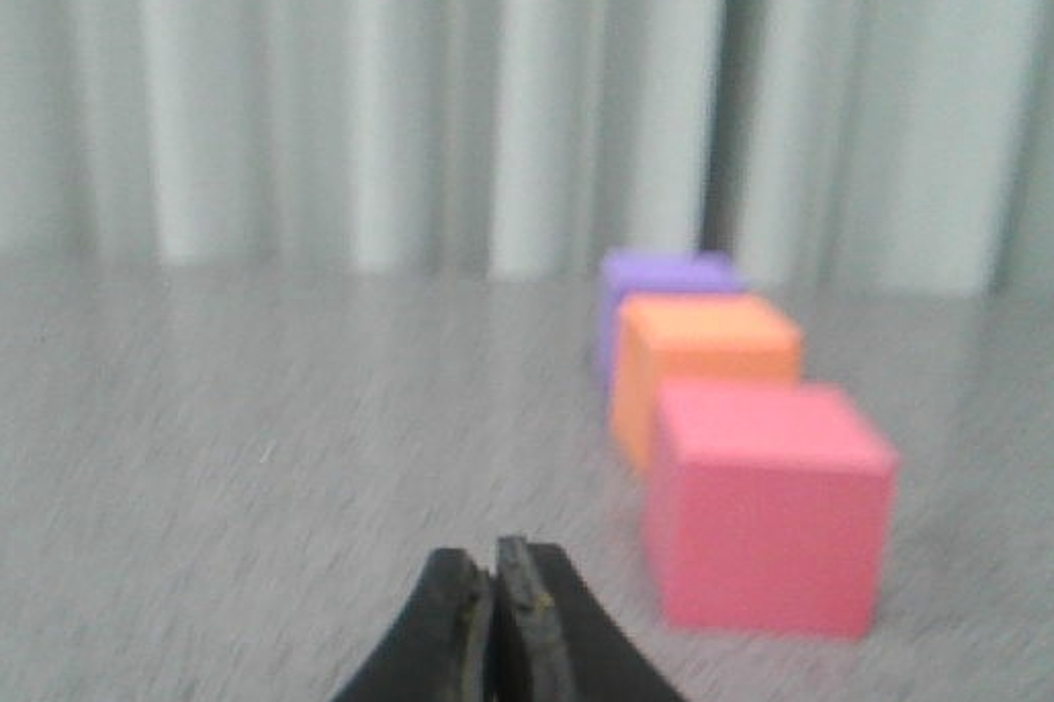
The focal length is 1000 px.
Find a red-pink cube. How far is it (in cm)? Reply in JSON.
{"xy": [768, 500], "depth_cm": 28.9}
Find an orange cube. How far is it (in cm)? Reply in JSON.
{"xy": [682, 336], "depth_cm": 38.7}
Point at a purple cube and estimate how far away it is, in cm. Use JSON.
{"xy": [633, 271], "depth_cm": 49.0}
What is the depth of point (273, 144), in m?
0.707
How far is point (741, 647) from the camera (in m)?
0.298
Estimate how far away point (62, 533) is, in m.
0.345
